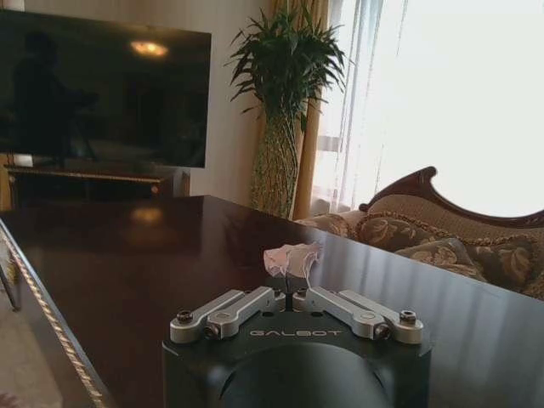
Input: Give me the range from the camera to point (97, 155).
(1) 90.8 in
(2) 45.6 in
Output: (1)
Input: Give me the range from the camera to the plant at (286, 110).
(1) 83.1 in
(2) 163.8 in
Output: (1)
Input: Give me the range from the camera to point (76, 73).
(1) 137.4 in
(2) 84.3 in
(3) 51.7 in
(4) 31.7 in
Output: (2)
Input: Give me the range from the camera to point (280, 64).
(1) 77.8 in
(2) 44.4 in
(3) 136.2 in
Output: (1)
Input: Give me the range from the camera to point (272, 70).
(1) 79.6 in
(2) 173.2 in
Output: (1)
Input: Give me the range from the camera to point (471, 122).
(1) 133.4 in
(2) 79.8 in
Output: (2)
